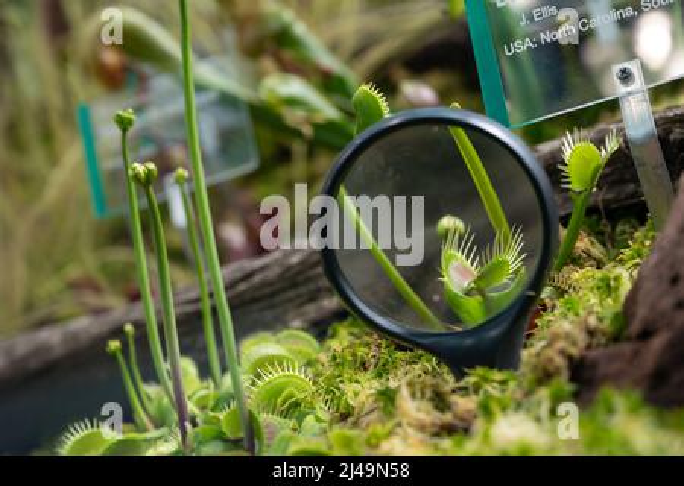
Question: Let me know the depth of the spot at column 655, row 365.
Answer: Around 455 millimetres.

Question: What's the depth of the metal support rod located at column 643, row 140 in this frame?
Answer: Roughly 559 millimetres.

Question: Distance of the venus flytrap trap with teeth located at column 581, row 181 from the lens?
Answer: Looks like 561 millimetres.

